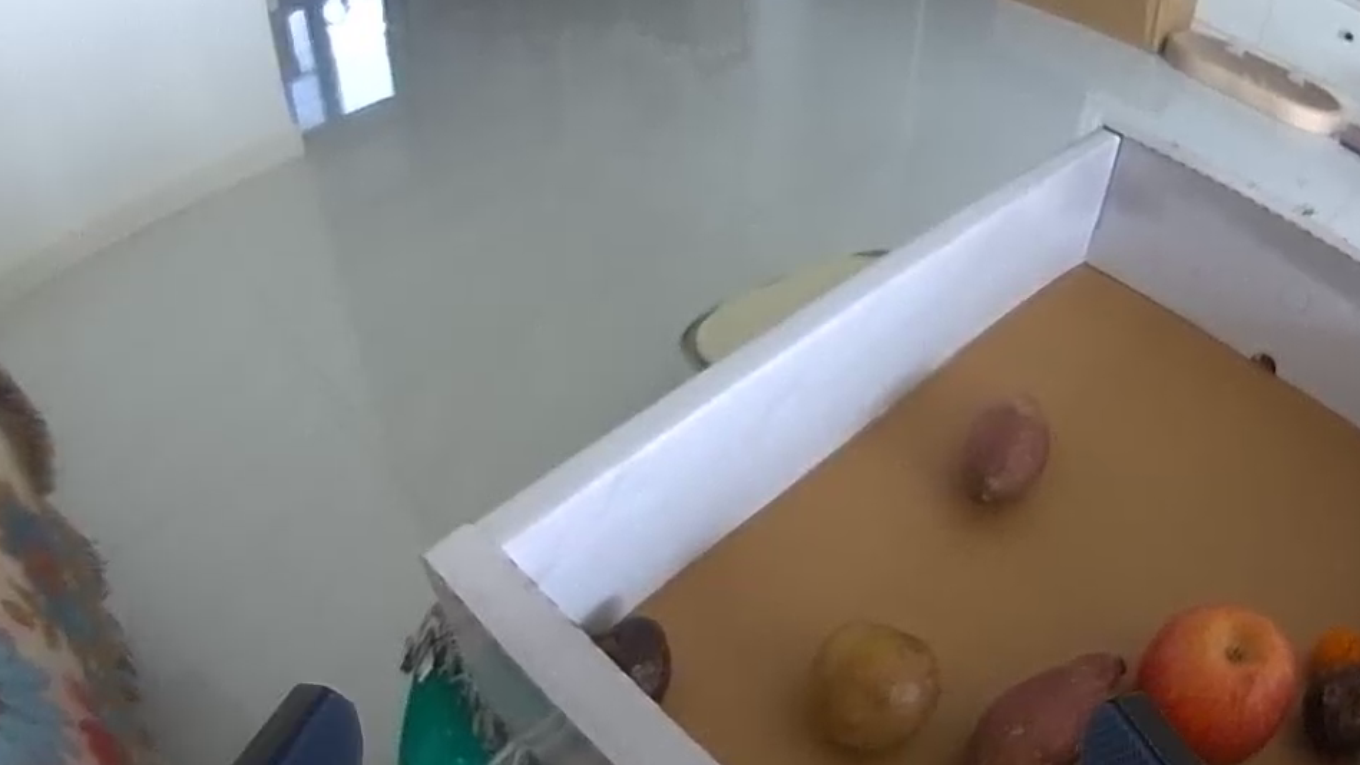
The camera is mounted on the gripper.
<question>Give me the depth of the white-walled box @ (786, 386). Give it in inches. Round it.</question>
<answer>14 inches</answer>
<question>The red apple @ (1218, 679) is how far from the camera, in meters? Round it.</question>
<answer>0.28 meters</answer>
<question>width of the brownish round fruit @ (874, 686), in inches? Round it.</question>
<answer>2 inches</answer>
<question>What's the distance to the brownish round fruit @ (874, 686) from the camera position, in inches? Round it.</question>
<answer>12 inches</answer>
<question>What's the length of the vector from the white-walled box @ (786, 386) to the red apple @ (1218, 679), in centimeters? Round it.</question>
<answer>20 centimeters</answer>
